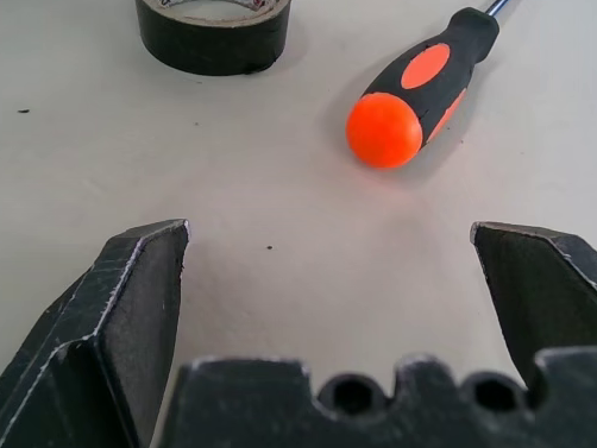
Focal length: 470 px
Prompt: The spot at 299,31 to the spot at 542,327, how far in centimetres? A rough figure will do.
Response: 15cm

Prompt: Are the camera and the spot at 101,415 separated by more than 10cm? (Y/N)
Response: N

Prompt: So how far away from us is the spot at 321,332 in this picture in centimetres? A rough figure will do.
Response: 11cm

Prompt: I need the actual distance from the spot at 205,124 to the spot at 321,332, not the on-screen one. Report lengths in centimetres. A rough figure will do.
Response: 8cm

